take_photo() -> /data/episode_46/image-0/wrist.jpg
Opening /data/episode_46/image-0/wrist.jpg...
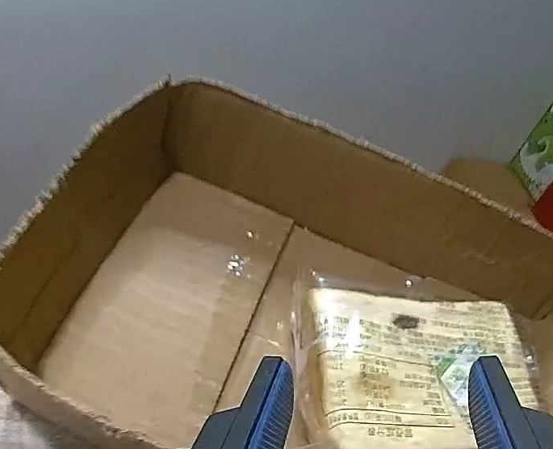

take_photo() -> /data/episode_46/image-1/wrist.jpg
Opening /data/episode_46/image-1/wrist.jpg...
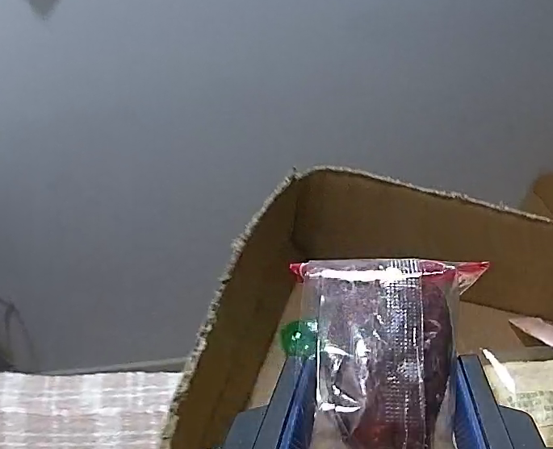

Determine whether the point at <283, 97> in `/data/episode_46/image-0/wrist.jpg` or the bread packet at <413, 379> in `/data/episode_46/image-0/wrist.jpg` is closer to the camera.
the bread packet at <413, 379> in `/data/episode_46/image-0/wrist.jpg`

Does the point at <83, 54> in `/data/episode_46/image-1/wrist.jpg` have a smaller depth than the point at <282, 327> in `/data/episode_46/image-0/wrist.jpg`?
no

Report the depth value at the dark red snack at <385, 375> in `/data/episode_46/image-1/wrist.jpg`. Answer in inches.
approximately 4.1 inches

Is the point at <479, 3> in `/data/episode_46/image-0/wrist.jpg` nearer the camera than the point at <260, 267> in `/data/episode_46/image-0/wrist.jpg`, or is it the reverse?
the point at <260, 267> in `/data/episode_46/image-0/wrist.jpg`

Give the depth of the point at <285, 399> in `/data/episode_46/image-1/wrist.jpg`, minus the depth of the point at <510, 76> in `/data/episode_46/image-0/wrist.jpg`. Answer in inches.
-23.9 inches

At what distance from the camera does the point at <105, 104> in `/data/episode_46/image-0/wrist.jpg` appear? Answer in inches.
approximately 24.7 inches

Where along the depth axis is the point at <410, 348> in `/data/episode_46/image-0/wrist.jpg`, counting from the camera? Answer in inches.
approximately 7.9 inches

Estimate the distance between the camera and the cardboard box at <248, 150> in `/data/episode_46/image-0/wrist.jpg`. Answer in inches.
approximately 10.4 inches

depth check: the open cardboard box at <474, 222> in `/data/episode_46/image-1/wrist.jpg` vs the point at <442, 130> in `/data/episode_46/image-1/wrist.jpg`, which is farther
the point at <442, 130> in `/data/episode_46/image-1/wrist.jpg`

